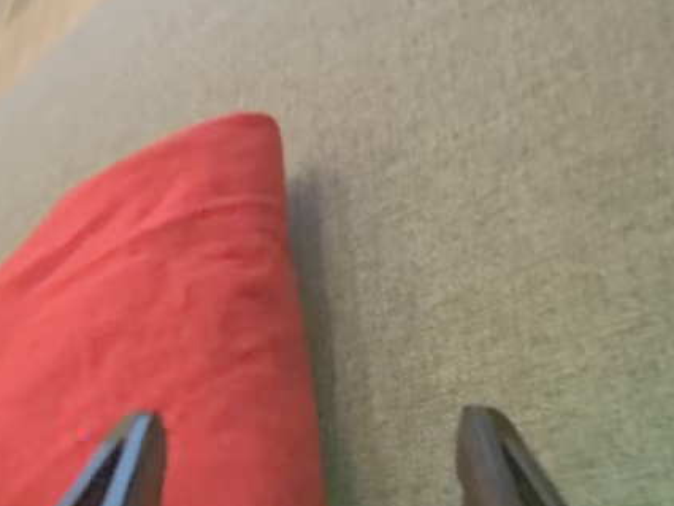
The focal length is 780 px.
Operator: Camera-to-point (524, 161) range?
(A) 2.7 in (B) 5.7 in (C) 12.2 in
Robot: (B) 5.7 in
Operator: So how far away from us is point (338, 238) in this picture?
(A) 1.9 in (B) 12.2 in (C) 6.6 in (D) 3.5 in
Robot: (C) 6.6 in
Operator: Which one's further back, point (631, 410) or point (440, 224)?
(A) point (631, 410) (B) point (440, 224)
Robot: (B) point (440, 224)
Operator: Next, the distance between point (338, 238) and point (474, 224).
(A) 1.3 in (B) 0.7 in
Robot: (A) 1.3 in
